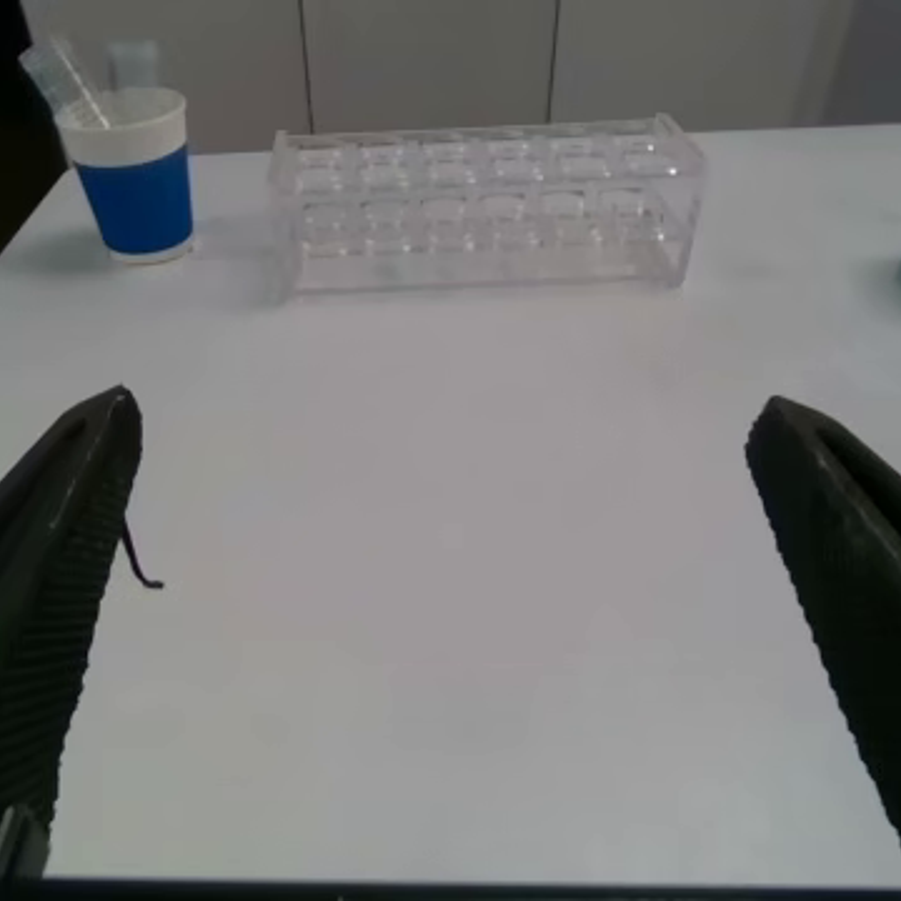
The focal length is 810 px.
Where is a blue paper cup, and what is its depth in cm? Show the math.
Location: (128, 158)
Edge pixels: (119, 91), (131, 261)
Apparent size = sqrt((131 - 119)^2 + (261 - 91)^2) = 170 px
Physical size ≈ 10.4 cm
Distance from the camera = focal length * physical size / apparent size = 810 * 10.4 / 170 = 49.6 cm
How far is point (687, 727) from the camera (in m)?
0.265
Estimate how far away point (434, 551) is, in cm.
32.7
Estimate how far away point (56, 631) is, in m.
0.085
